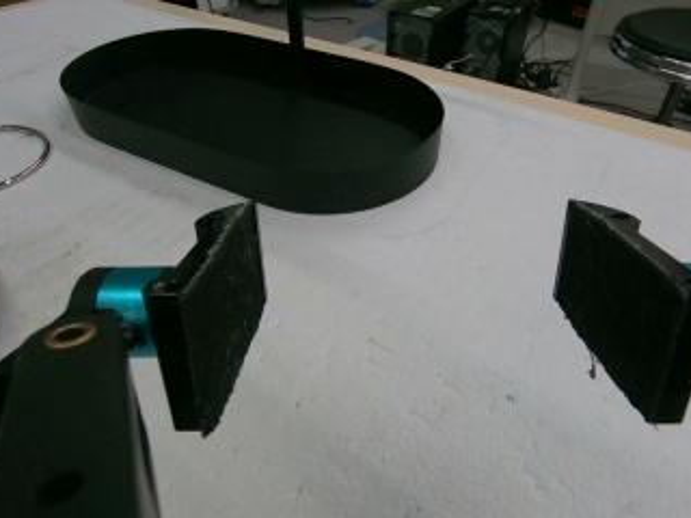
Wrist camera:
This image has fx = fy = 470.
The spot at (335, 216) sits twenty-eight centimetres from the camera.
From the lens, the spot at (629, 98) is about one hundred seventy-eight centimetres away.
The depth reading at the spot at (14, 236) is twenty-seven centimetres.
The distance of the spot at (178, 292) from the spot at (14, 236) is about twenty-five centimetres.
